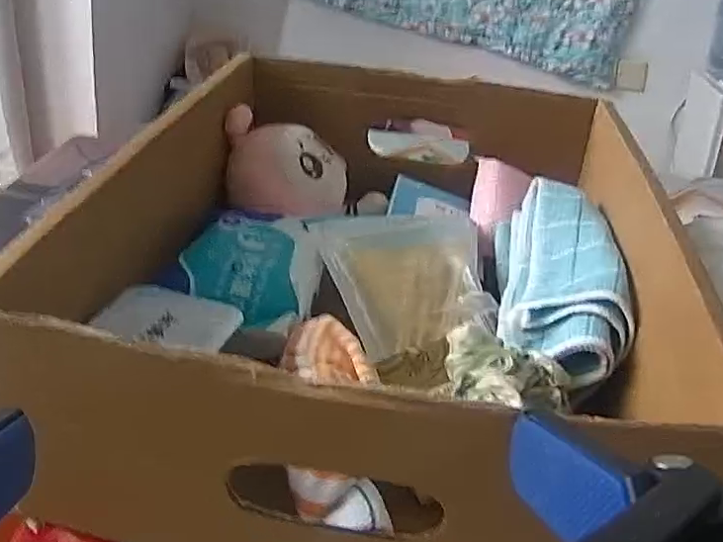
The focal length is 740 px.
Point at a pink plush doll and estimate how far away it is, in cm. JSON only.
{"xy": [286, 166], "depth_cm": 50.5}
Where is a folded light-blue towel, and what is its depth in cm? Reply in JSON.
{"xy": [563, 290], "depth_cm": 38.3}
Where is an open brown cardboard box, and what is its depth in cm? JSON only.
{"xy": [355, 438], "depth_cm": 23.6}
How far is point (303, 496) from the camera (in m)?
0.295
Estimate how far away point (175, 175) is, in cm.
44.4
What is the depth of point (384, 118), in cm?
57.9
